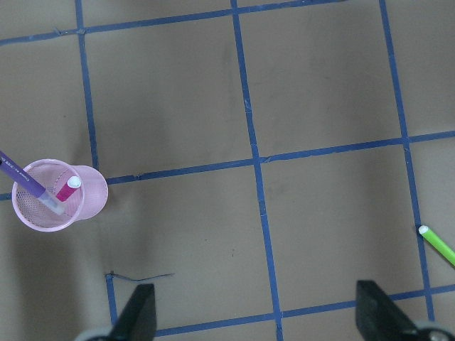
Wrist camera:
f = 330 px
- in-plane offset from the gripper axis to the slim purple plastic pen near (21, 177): left 23 cm, up 3 cm
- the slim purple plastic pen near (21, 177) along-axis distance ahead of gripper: 19 cm
